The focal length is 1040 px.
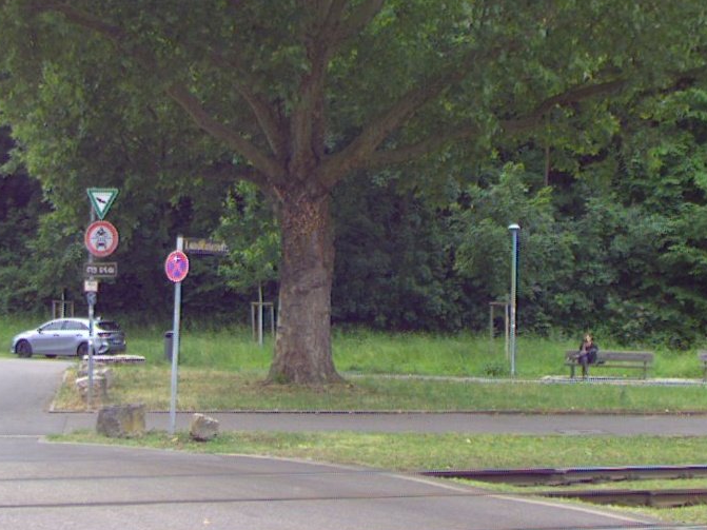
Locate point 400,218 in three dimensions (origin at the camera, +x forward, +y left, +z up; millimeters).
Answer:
(41801, -1700, 1707)

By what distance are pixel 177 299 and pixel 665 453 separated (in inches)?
1271

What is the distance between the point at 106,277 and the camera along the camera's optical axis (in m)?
44.9

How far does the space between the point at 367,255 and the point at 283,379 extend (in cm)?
2084

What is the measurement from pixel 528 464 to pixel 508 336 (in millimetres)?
21602

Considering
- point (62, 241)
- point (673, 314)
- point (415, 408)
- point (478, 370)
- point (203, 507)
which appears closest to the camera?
point (203, 507)

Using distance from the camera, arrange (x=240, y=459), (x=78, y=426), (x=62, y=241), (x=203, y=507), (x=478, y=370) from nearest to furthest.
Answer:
(x=203, y=507)
(x=240, y=459)
(x=78, y=426)
(x=478, y=370)
(x=62, y=241)

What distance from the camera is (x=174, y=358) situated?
89.0 feet

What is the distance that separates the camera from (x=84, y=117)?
22220mm

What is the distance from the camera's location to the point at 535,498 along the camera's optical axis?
9213 mm

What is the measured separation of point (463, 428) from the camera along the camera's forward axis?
602 inches

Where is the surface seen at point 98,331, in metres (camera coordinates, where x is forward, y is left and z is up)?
(34.23, 8.62, -2.14)

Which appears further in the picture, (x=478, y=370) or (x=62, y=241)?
(x=62, y=241)

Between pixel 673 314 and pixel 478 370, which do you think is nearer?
pixel 478 370

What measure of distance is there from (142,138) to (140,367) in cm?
565

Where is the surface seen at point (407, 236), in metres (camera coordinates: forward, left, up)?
(43.81, -2.05, 1.11)

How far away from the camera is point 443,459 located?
11.8 metres

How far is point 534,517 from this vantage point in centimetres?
838

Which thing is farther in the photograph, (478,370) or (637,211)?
(637,211)

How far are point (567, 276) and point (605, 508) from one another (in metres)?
33.7

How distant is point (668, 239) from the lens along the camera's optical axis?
131 feet

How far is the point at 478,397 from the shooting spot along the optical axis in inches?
760

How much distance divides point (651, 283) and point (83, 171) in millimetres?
24108
